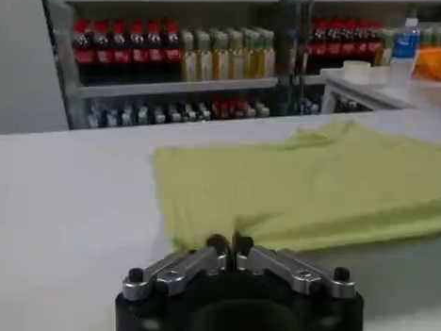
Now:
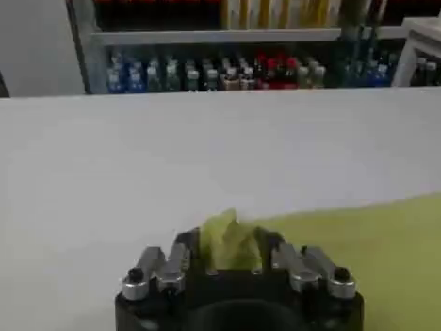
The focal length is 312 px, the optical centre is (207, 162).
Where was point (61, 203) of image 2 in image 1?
[73, 182]
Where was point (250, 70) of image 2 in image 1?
[208, 113]
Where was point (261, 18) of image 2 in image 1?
[213, 72]
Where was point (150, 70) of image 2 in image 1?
[124, 115]
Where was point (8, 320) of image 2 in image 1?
[54, 225]
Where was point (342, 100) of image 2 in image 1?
[253, 123]
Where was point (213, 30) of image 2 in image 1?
[176, 82]
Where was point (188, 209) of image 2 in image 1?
[148, 180]
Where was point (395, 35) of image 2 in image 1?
[317, 82]
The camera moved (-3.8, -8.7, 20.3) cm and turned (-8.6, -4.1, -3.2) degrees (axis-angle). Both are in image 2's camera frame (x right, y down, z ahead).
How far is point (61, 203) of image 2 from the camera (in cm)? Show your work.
Match in image 1: (73, 182)
Lens distortion: small
With the camera's turn undone = (73, 182) rotated by (8.6, 4.1, 3.2) degrees = (99, 128)
Disparity in y = 128 − 203 = -75 px
Pixels from centre = 128 − 162 = -34 px
Depth = (focal length × move down − pixels from centre × move ahead) ÷ disparity = (312 × (-8.7) − (-34) × 20.3) ÷ (-75) = (-2714.4 − (-690.2)) ÷ (-75) = -2024.2 ÷ (-75) = 27.0 cm
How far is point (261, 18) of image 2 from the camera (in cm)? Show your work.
Match in image 1: (213, 72)
Lens distortion: small
With the camera's turn undone = (213, 72) rotated by (8.6, 4.1, 3.2) degrees = (243, 19)
Disparity in x = 243 − 261 = -18 px
Pixels from centre = 243 − 207 = 36 px
Depth = (focal length × move right − pixels from centre × move ahead) ÷ disparity = (312 × (-3.8) − 36 × 20.3) ÷ (-18) = (-1185.6 − 730.8) ÷ (-18) = -1916.4 ÷ (-18) = 106.5 cm
